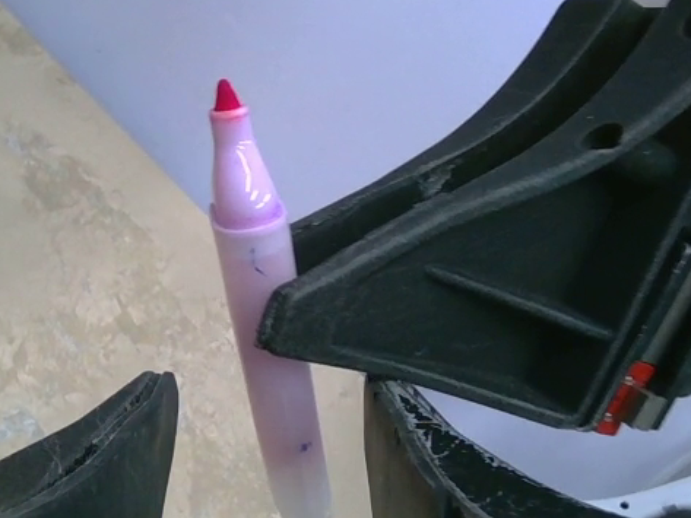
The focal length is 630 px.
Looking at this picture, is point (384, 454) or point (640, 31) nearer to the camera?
point (384, 454)

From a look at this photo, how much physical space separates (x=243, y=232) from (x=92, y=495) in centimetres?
5.2

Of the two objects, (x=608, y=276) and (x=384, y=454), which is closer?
(x=384, y=454)

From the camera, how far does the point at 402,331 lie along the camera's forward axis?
136 mm

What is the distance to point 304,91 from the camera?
0.63m

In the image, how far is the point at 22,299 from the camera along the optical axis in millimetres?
400

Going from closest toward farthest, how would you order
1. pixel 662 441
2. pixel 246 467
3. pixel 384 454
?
pixel 384 454 < pixel 246 467 < pixel 662 441

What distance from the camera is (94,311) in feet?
1.46

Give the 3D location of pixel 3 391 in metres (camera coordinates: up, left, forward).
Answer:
(-0.077, 0.199, 0.349)

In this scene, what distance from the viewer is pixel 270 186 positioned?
0.385 ft

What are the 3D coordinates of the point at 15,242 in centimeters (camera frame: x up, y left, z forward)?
(1.2, 23.3, 42.7)

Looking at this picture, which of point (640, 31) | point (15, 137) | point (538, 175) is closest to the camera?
point (538, 175)

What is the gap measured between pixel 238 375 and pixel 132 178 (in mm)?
219

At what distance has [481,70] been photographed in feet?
1.95

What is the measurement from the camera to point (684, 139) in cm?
14.0

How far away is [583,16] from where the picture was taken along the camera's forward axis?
0.532 ft

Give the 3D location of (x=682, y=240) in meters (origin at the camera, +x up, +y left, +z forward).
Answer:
(0.004, -0.074, 0.143)

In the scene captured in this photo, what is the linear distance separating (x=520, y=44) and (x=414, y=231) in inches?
20.10

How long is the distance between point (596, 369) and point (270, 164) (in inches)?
21.51

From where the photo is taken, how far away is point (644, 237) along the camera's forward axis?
14.2 centimetres

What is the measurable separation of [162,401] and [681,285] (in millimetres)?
115

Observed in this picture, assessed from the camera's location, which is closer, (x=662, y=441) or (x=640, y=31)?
(x=640, y=31)

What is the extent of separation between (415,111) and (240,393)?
31.4cm
